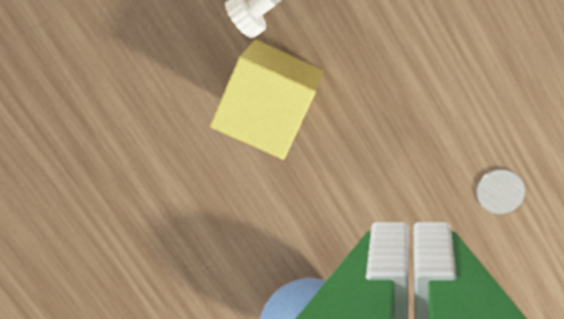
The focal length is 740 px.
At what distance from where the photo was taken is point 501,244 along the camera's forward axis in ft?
1.184

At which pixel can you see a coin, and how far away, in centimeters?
(500, 190), 34.8 centimeters

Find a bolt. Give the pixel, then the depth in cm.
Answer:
(259, 6), 32.3 cm

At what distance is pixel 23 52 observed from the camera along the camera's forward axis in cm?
36.3

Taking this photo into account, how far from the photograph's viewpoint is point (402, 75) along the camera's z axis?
33.7 cm

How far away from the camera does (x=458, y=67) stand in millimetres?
332

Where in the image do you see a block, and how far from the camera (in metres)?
(267, 98), 0.316 metres

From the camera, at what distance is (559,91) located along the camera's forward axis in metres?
0.328

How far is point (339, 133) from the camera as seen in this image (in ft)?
1.157

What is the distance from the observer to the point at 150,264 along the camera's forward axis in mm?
395
